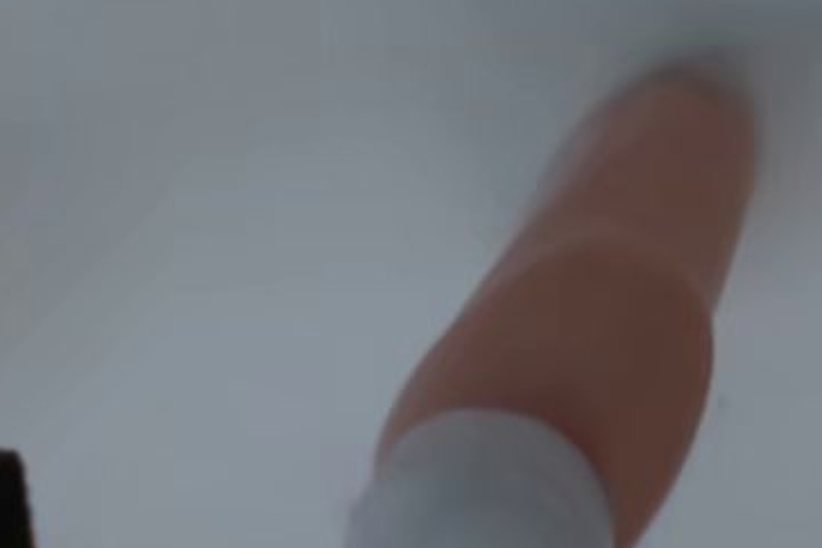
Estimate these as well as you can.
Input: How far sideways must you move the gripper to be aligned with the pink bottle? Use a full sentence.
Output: To line the gripper up with the pink bottle, it needs to move 0.6 cm to the right.
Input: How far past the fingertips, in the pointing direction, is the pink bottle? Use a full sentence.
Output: Depth-wise, along the approach, the pink bottle lies in front of the fingers by 2.8 cm.
